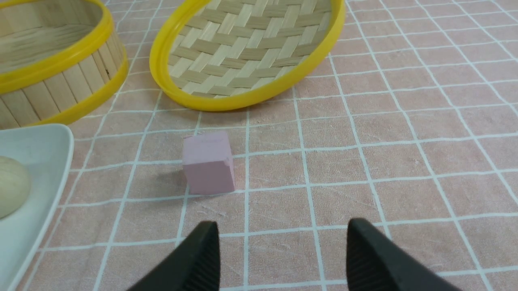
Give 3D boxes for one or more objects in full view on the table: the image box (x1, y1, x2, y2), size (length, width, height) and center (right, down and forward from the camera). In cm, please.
1. pink cube: [183, 131, 235, 194], [3.6, 3.4, 3.4], [-3.8, 1.6, 29.0] cm

